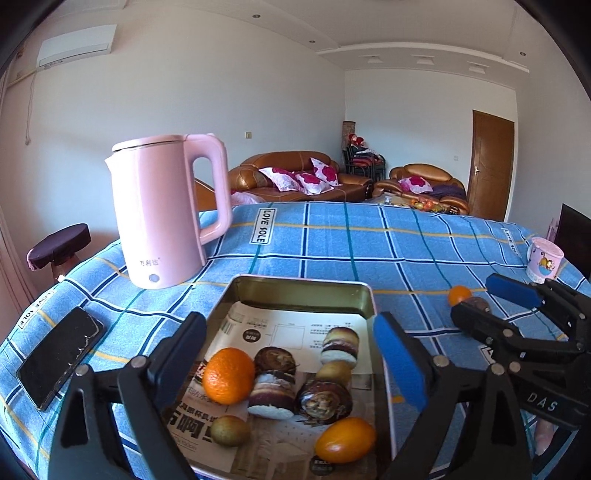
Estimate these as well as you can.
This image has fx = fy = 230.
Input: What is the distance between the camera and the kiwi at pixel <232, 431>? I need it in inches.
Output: approx. 4.4 inches
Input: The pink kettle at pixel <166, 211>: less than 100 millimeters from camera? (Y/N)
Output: N
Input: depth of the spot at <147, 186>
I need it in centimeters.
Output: approx. 24.5 centimeters
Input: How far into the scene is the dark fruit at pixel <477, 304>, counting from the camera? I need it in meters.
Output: approx. 0.185 meters
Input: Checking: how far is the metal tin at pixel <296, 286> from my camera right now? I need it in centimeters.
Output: approx. 24.2 centimeters
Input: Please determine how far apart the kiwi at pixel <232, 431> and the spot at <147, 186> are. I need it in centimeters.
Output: approx. 28.5 centimeters
